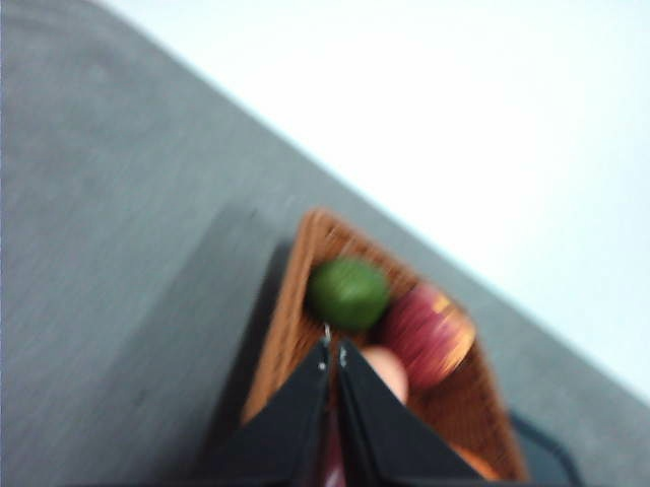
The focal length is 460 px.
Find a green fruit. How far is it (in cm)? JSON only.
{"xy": [347, 293], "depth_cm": 35.2}
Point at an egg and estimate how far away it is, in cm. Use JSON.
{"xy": [390, 371], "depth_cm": 32.0}
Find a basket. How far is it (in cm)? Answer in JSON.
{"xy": [295, 314], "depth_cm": 26.8}
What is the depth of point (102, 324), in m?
0.262
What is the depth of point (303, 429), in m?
0.082
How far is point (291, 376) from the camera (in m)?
0.103
